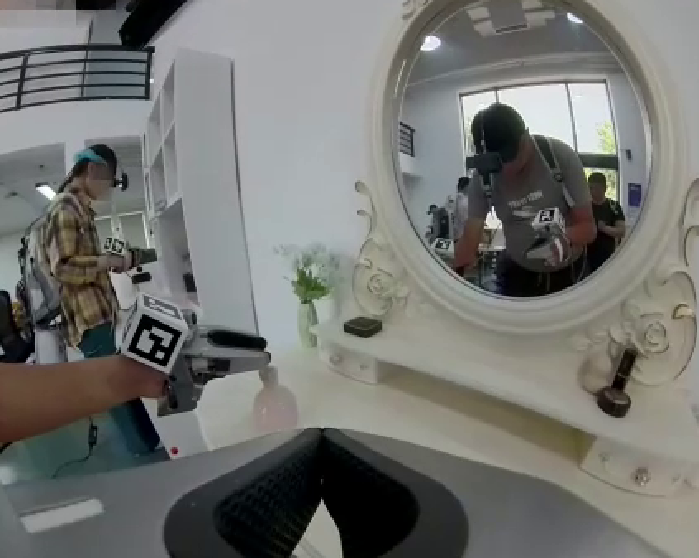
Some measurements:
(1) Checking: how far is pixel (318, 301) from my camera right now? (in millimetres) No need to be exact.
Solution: 718
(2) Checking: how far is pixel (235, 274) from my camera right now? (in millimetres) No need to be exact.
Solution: 1067
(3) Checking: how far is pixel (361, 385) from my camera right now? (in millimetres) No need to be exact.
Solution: 485
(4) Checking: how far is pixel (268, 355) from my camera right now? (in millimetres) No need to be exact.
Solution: 330
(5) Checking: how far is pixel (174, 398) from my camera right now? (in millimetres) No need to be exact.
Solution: 272
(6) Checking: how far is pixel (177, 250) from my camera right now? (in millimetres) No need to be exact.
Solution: 1381
